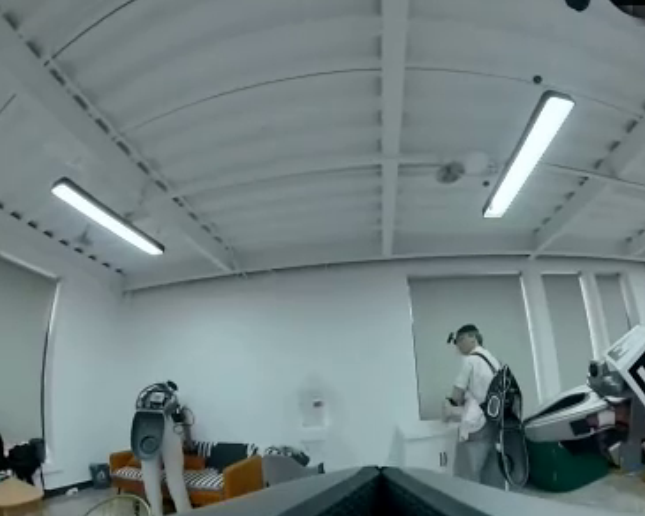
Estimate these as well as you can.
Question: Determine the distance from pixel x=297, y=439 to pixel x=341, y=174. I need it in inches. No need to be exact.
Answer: 103 in.

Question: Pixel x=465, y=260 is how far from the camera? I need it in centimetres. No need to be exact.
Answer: 324 cm.

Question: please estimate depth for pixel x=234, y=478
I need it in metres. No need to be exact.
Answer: 2.00 m.

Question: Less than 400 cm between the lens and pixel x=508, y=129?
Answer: Yes.

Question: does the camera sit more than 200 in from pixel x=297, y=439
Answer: No.

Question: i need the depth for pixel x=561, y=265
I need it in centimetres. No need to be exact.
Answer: 294 cm.

